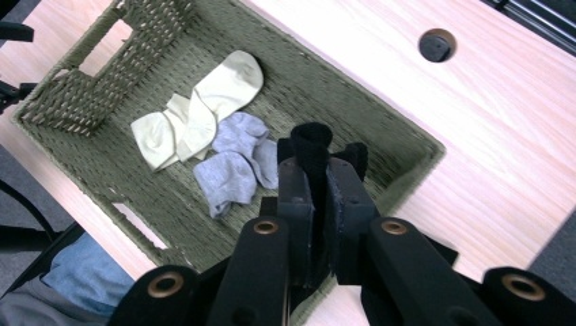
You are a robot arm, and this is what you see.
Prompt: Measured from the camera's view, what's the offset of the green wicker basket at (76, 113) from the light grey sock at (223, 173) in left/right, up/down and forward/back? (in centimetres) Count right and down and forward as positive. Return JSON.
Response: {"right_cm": -19.5, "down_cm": -7.8, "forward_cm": 0.7}

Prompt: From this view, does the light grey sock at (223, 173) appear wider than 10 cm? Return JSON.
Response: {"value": false}

